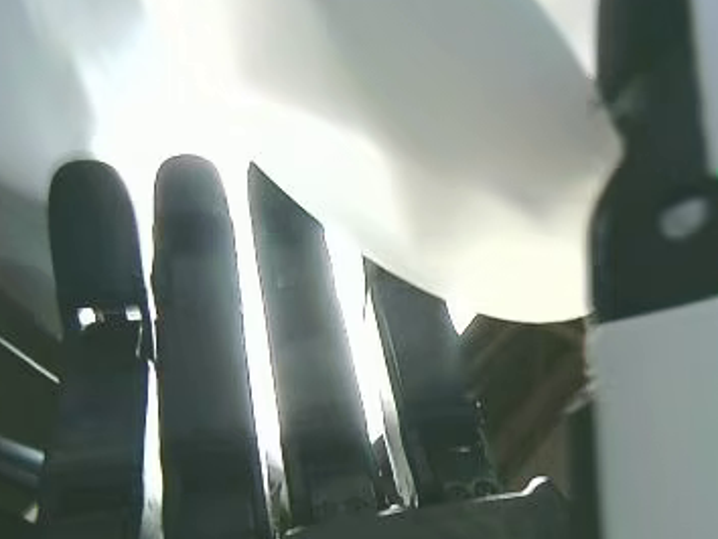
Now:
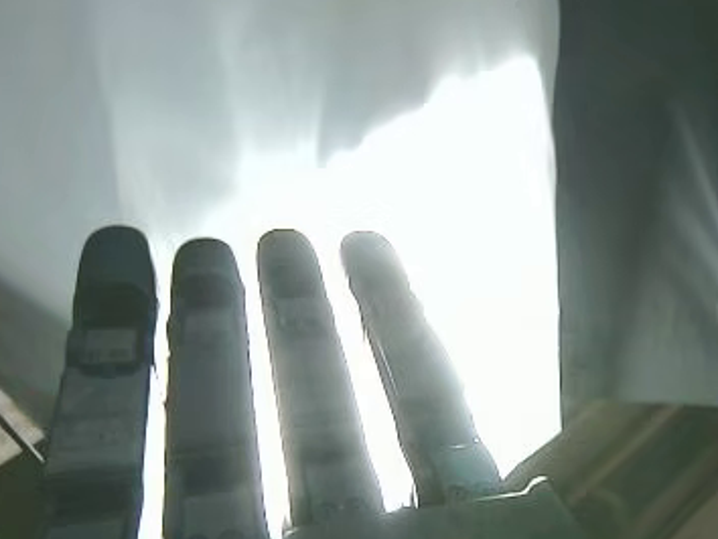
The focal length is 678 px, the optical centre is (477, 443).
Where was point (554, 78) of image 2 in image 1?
out of view
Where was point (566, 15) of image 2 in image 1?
out of view
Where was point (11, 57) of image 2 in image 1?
out of view
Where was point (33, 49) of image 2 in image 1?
out of view
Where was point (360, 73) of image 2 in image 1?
out of view
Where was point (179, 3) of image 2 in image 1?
out of view
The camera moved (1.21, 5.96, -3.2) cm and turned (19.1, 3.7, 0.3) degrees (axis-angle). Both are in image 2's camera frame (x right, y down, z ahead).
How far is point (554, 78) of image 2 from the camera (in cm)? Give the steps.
Match in image 1: out of view, so can't triangulate
Depth by eye ≈ 60.7 cm
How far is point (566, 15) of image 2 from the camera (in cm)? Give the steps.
Match in image 1: out of view, so can't triangulate
Depth by eye ≈ 58.7 cm
